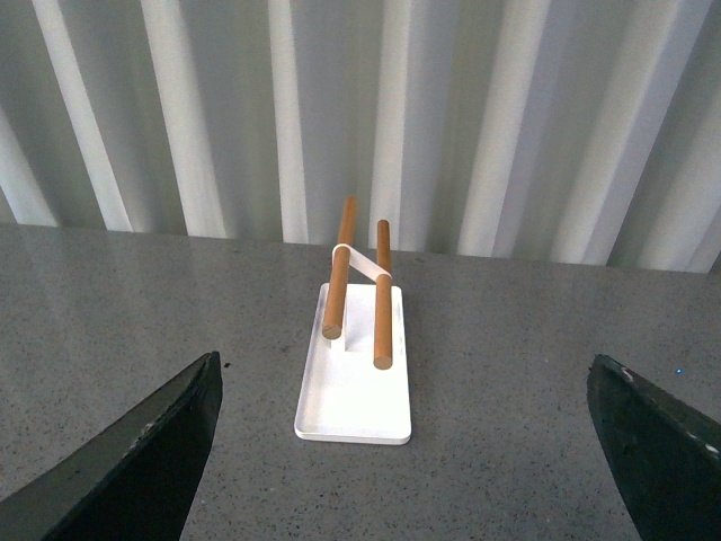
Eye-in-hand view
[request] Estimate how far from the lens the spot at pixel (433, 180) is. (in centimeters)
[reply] 66.1 cm
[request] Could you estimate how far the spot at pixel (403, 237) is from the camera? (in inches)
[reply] 27.5 in
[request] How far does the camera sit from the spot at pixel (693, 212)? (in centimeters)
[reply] 65.3 cm
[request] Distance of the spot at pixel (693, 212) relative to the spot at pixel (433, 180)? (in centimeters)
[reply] 38.5 cm
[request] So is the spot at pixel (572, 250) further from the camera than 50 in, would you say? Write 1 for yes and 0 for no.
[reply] 0
